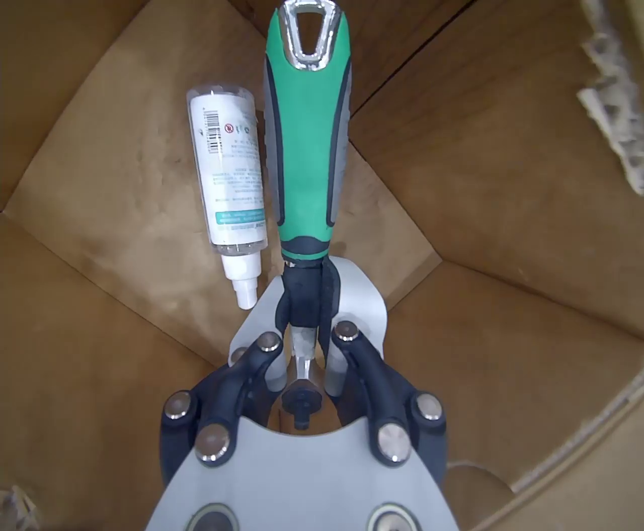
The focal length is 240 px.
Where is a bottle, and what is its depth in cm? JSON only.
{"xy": [230, 166], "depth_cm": 14.8}
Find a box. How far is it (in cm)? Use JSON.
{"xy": [504, 166], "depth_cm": 10.4}
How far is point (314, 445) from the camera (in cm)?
6.5
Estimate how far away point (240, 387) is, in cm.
7.1
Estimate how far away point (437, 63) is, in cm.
9.2
